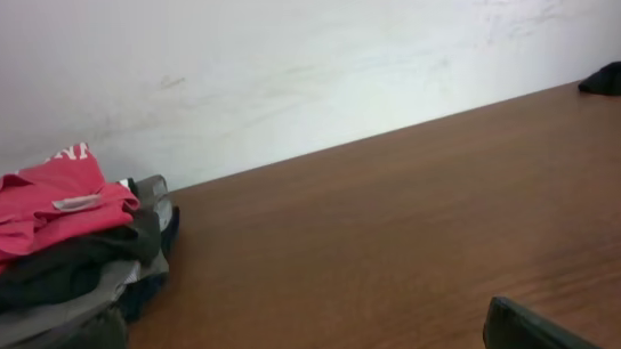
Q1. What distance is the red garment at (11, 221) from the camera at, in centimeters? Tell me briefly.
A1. About 32.1cm.

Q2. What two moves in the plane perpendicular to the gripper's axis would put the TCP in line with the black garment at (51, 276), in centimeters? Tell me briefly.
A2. Move 22.5cm left and 14.0cm down.

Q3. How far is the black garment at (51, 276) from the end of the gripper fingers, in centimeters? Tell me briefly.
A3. About 32.3cm straight-line.

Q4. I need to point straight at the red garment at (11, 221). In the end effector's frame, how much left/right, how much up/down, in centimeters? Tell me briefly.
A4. You'd move 25.8cm left and 9.6cm down.

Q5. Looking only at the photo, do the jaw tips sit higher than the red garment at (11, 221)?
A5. No.

